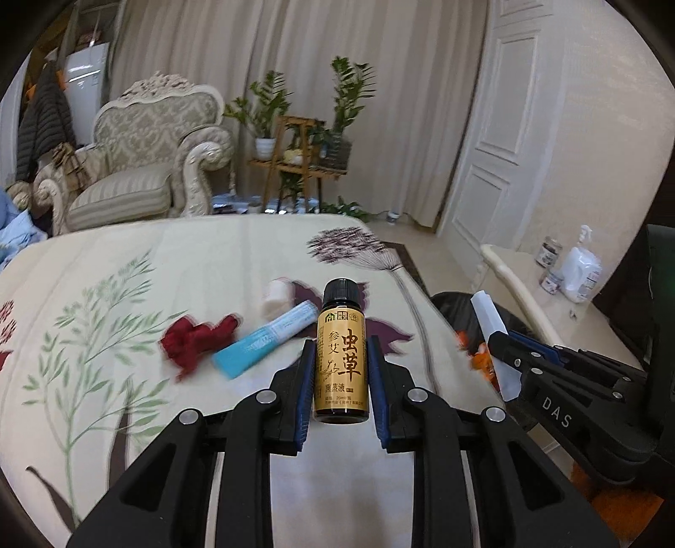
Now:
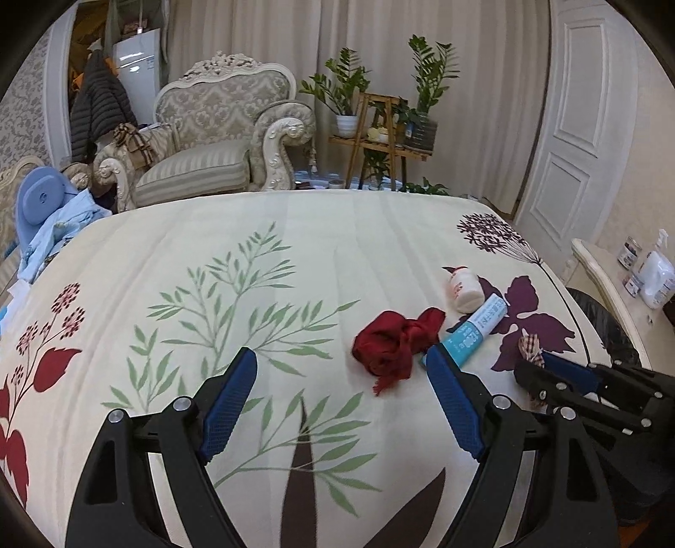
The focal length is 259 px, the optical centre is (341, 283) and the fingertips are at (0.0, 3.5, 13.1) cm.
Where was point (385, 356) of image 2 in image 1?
[173, 352]
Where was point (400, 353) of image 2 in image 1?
[184, 350]
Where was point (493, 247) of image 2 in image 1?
[339, 258]
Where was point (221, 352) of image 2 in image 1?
[91, 349]
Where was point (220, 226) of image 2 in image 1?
[112, 253]
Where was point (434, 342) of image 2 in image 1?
[227, 342]
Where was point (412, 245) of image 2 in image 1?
[251, 262]
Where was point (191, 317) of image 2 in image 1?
[79, 325]
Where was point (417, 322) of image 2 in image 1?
[209, 326]
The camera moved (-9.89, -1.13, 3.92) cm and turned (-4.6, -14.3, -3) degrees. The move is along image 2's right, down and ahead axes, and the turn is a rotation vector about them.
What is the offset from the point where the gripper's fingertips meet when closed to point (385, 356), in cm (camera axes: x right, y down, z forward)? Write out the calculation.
In image 1: (173, 352)
Lens distortion: too large to triangulate
Depth by eye: about 13.1 cm
Right of the camera: about 2.3 cm
Down from the camera: about 3.9 cm
Offset = (right, down, depth) - fingertips = (2.3, 3.9, 13.1) - (0.0, 3.5, 13.1) = (2.3, 0.4, 0.0) cm
Would the fingertips close on that exact spot? maybe
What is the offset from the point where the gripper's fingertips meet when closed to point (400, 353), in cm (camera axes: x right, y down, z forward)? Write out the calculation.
In image 1: (184, 350)
Lens distortion: too large to triangulate
Depth by eye: about 13.4 cm
Right of the camera: about 3.2 cm
Down from the camera: about 3.8 cm
Offset = (right, down, depth) - fingertips = (3.2, 3.8, 13.4) - (0.0, 3.5, 13.1) = (3.2, 0.3, 0.3) cm
Would the fingertips close on that exact spot? maybe
